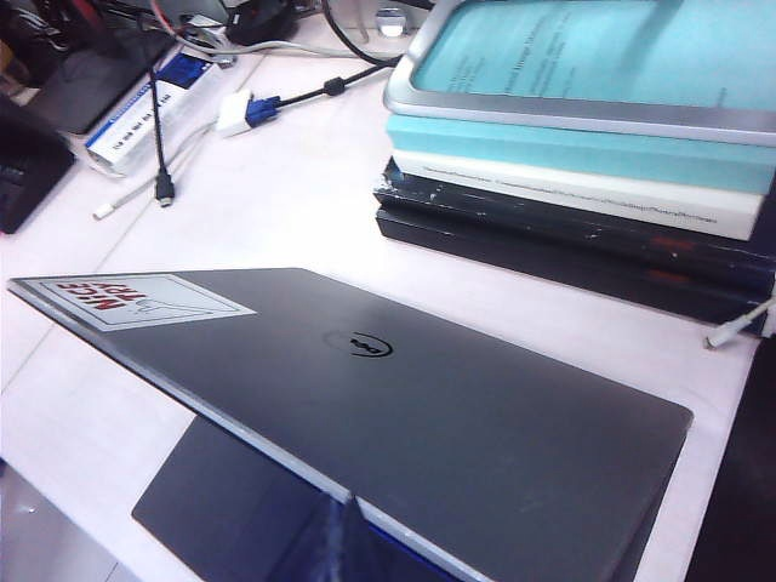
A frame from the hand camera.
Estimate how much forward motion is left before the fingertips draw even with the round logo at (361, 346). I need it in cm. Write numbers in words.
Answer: Eighteen centimetres
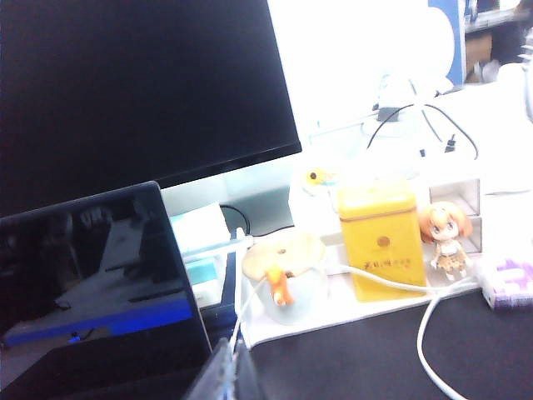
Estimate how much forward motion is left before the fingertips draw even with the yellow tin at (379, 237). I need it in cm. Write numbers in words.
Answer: Twenty-eight centimetres
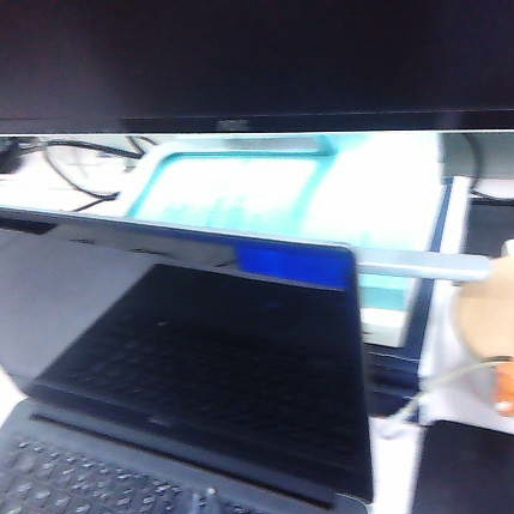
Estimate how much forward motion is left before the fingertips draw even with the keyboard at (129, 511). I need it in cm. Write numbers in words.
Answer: Nineteen centimetres
